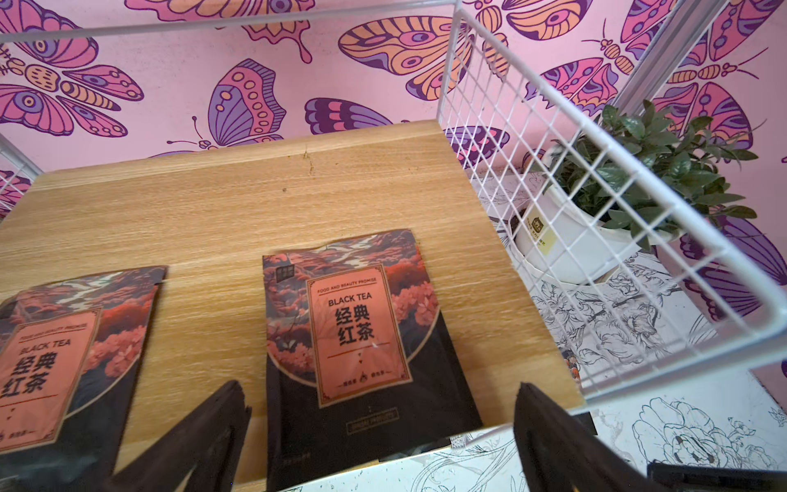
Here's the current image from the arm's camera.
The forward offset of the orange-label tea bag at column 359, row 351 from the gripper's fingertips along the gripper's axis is 0.8 in.
